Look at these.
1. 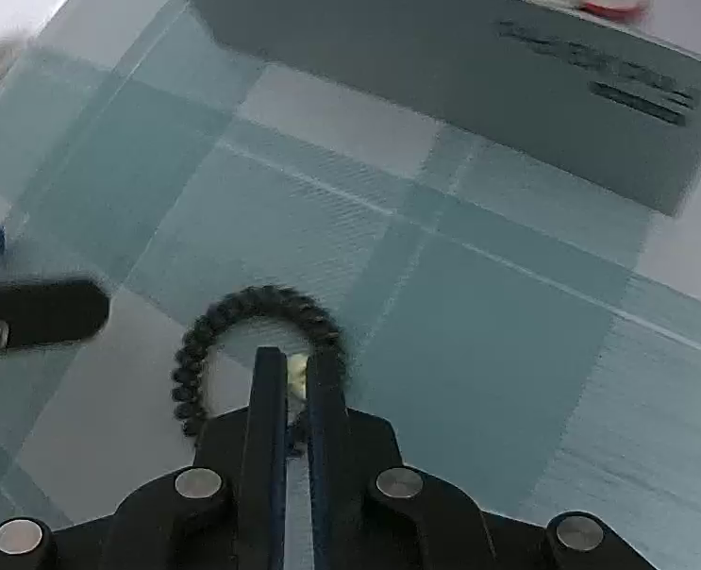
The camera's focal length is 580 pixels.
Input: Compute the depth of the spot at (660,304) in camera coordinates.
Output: approx. 14.1 centimetres
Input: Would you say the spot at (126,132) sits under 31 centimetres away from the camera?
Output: yep
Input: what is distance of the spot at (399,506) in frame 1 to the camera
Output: approx. 7.9 centimetres
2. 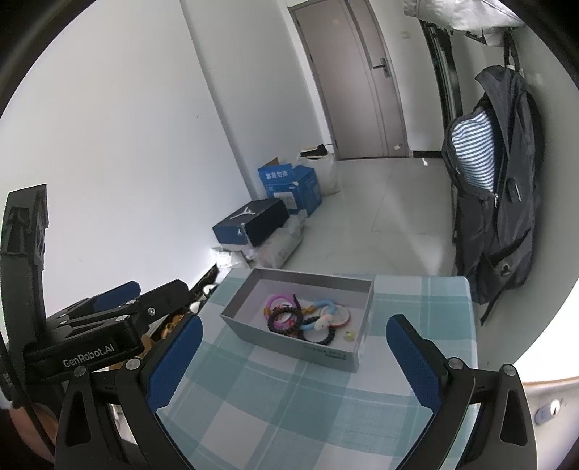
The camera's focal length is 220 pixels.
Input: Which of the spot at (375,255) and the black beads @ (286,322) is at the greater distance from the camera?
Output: the spot at (375,255)
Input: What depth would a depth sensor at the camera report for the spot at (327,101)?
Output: approx. 200.9 centimetres
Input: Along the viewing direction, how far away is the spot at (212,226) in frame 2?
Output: approx. 116.2 centimetres
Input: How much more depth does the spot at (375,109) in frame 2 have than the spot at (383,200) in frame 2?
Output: approx. 45.4 centimetres
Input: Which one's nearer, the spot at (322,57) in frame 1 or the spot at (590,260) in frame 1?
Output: the spot at (590,260) in frame 1
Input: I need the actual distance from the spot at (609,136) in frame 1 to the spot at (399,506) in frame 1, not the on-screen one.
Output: approx. 10.4 centimetres
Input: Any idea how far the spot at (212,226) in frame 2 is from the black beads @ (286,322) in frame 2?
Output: approx. 99.6 centimetres
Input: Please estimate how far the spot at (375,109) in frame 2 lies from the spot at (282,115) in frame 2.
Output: approx. 99.9 centimetres
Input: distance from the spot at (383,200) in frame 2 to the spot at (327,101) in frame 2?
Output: approx. 144.5 centimetres
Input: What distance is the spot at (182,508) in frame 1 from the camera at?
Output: approx. 7.5 centimetres
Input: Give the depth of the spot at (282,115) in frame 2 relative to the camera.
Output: approx. 160.5 centimetres
